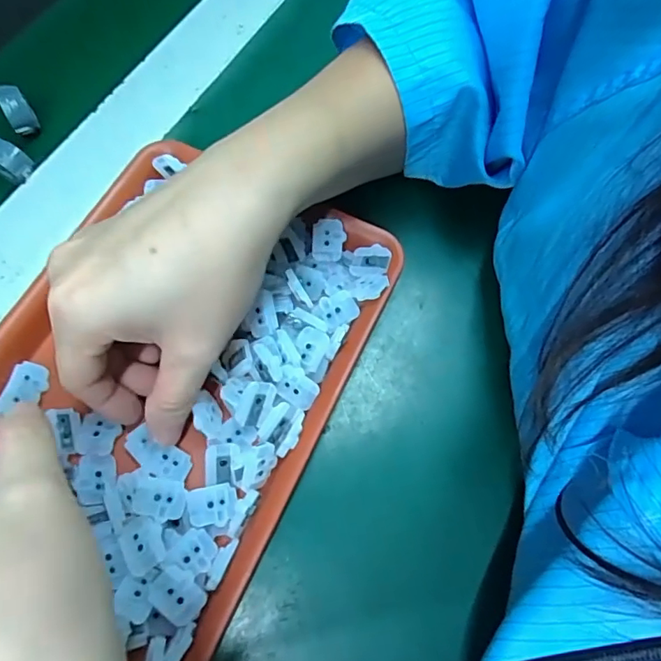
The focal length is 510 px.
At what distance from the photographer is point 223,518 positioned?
8.58 inches

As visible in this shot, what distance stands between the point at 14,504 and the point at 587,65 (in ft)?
0.869

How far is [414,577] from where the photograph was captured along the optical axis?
23.8 centimetres

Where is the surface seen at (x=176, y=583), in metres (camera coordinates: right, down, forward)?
(-0.061, 0.100, 0.200)

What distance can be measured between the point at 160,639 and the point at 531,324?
19.9 cm

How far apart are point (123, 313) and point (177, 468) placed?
0.261 feet

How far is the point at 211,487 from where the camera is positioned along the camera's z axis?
0.729 feet

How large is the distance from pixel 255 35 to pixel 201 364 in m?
0.263

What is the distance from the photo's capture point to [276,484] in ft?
0.730

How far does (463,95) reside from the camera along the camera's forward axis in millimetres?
241

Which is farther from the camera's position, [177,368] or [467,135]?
[467,135]

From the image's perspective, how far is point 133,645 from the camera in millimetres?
196

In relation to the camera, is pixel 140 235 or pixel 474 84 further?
pixel 474 84

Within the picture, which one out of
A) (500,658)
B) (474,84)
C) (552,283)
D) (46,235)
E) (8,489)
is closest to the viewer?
(8,489)

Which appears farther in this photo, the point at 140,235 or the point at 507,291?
the point at 507,291

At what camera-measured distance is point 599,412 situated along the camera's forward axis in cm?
19.9

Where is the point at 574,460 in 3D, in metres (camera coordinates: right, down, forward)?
(0.093, 0.050, 0.201)

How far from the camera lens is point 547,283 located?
218 mm

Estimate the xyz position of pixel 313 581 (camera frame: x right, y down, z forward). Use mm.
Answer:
(-8, 118, 239)

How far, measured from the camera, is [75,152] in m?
0.307

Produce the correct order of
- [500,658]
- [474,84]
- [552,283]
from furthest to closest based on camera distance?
[474,84]
[552,283]
[500,658]

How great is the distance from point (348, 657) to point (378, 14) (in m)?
0.291

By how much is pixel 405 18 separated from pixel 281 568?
263 millimetres
